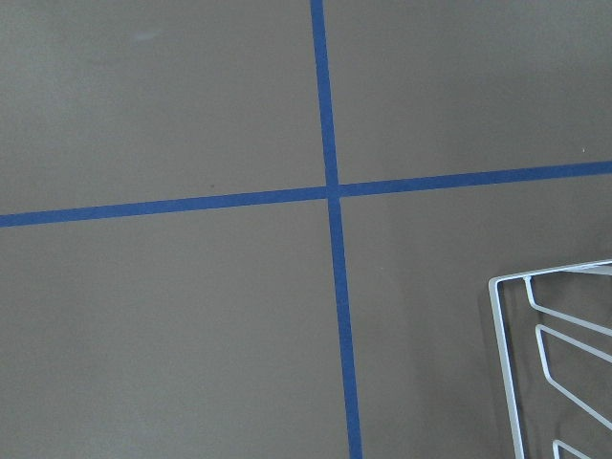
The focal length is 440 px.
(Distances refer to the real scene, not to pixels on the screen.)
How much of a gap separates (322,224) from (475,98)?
6.27 inches

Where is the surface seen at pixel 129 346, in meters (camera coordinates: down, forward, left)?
(0.095, 0.364, 0.145)

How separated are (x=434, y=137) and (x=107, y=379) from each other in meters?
0.33

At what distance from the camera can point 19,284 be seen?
0.37 m

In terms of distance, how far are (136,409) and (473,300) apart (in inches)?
11.26

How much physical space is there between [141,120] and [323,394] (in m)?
0.27

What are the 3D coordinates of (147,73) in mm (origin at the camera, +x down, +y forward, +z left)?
(-132, 370, 132)

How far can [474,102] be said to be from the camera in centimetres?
35.7

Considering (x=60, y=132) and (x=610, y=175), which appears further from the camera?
(x=60, y=132)

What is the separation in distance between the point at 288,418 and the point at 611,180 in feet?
1.05

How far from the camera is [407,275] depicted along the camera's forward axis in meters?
0.35

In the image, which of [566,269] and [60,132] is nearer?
[566,269]

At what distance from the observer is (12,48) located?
376 millimetres

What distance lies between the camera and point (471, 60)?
35.7 centimetres

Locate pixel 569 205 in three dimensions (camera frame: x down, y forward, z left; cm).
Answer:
(-2.1, 35.1, -20.8)

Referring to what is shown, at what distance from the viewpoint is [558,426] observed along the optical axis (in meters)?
0.34

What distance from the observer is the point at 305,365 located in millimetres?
356

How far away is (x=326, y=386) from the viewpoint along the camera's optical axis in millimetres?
355

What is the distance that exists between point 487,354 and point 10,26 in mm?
481

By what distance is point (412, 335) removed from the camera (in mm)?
353
